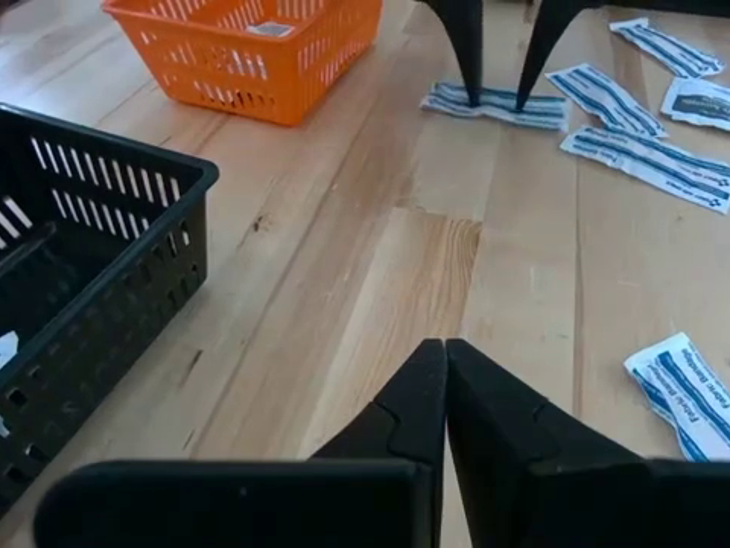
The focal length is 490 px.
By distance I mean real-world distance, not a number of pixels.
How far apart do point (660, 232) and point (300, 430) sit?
0.189 metres

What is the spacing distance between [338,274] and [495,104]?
16.7 centimetres

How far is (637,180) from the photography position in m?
0.253

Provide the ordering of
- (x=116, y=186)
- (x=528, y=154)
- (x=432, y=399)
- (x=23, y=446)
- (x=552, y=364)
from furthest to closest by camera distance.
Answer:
(x=528, y=154)
(x=116, y=186)
(x=552, y=364)
(x=23, y=446)
(x=432, y=399)

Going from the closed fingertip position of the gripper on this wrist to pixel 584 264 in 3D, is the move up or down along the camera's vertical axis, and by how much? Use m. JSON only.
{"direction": "up", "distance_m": 0.025}

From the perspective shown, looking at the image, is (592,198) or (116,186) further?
(592,198)

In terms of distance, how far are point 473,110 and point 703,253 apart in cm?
15.4

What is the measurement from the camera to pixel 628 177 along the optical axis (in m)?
0.255

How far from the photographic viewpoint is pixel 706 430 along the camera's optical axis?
0.528ft

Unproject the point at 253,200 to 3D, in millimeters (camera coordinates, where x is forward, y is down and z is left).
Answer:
(253, -37, 56)

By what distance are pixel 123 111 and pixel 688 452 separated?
34.1cm

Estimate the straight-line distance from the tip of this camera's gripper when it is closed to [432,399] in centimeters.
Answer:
3.5

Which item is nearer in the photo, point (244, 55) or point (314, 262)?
point (314, 262)

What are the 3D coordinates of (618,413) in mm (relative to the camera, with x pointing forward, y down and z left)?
(168, 50, -90)

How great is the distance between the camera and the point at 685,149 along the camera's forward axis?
269 mm

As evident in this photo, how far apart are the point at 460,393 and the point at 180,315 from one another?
0.151 meters

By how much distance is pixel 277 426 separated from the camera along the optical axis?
172mm

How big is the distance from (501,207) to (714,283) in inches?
3.97

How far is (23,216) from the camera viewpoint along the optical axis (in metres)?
0.228

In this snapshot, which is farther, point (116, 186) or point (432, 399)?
point (116, 186)

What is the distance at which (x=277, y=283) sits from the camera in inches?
8.48

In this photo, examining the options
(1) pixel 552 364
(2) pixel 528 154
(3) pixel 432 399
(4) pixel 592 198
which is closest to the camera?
(3) pixel 432 399

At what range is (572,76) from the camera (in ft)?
1.072

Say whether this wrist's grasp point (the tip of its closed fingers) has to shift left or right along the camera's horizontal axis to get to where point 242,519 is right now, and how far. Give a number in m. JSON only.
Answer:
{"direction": "left", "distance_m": 0.027}

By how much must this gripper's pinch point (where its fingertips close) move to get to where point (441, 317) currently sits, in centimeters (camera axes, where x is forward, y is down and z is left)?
(9.1, -0.2, -1.3)

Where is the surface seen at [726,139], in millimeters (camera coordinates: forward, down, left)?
(275, -80, -214)

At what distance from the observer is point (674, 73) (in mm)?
328
